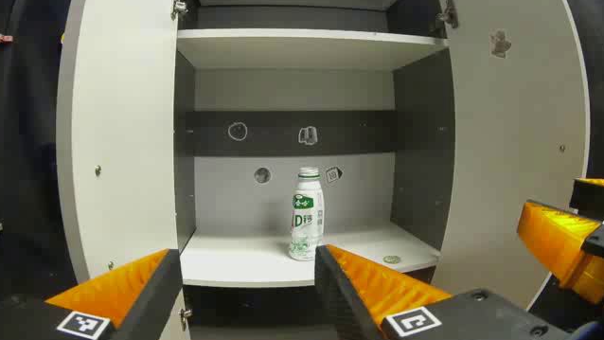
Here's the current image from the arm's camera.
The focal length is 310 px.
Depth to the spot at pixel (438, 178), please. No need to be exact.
About 57cm.
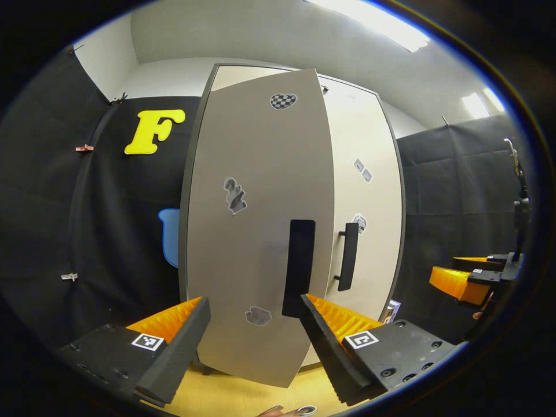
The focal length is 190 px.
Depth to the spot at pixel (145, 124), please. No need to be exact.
About 71cm.
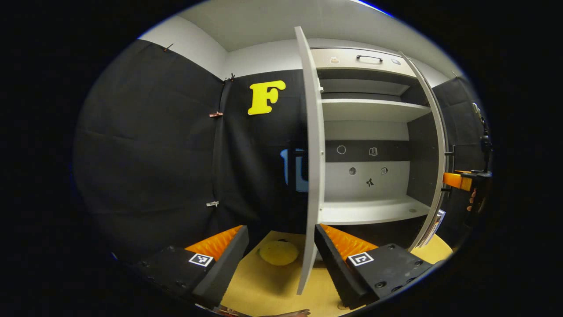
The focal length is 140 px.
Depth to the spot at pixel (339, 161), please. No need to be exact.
About 65cm.
